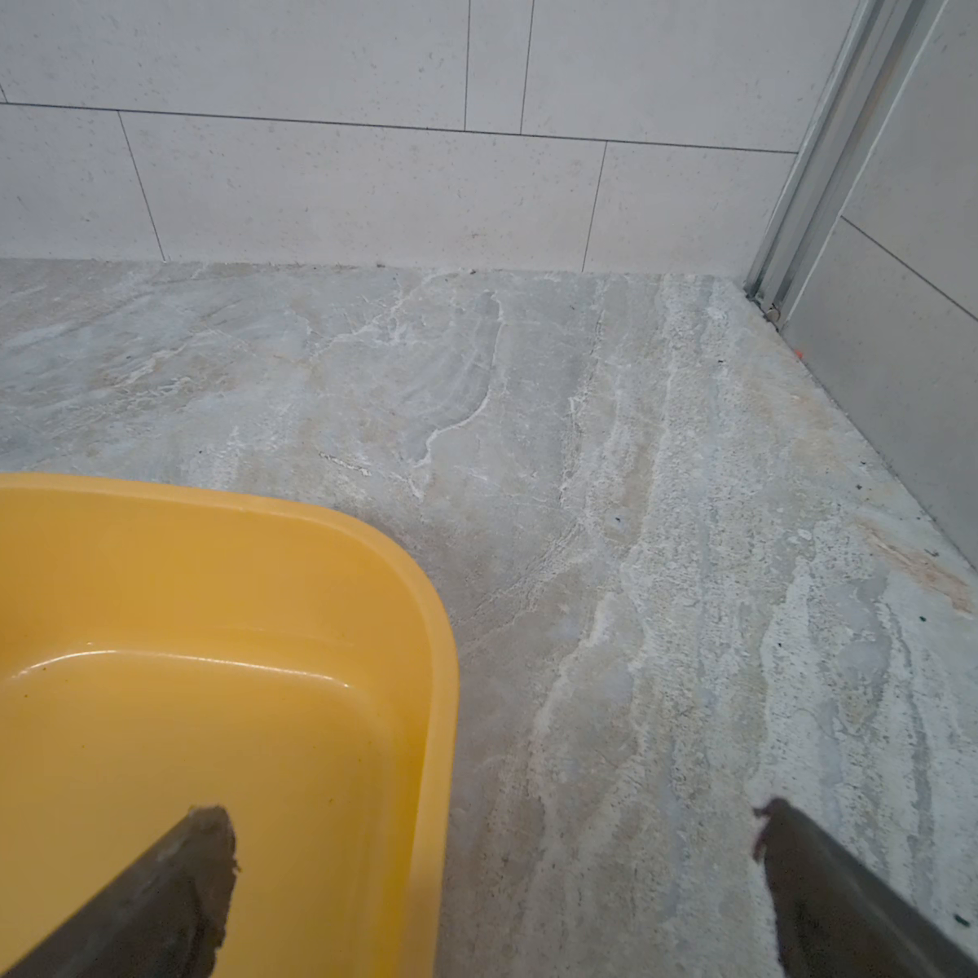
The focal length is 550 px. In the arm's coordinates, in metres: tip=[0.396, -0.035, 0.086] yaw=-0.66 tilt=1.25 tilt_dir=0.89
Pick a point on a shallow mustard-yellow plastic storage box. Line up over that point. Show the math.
Shallow mustard-yellow plastic storage box: at (33, 663)
Going straight down, the gripper lands at: (473, 929)
Gap right in the image ≈ -0.147 m
Gap up in the image ≈ 0.063 m
Image right, in the arm's axes = (cos(yaw), sin(yaw)) = (cos(-0.66), sin(-0.66)) = (0.790, -0.613)
Image up, in the arm's axes = (-sin(yaw), cos(yaw)) = (0.613, 0.790)
Move = gap right × image right + gap up × image up = -0.147 × (0.790, -0.613) + 0.063 × (0.613, 0.790) = (-0.078, 0.140) m
Goal = tip + move = (0.396, -0.035) + (-0.078, 0.140) = (0.318, 0.105) m
Length of the move = √((-0.078)² + 0.140²) = 0.160 m
Lined up before moving (within 0.02 m)? 0.160 ≥ 0.02, so no
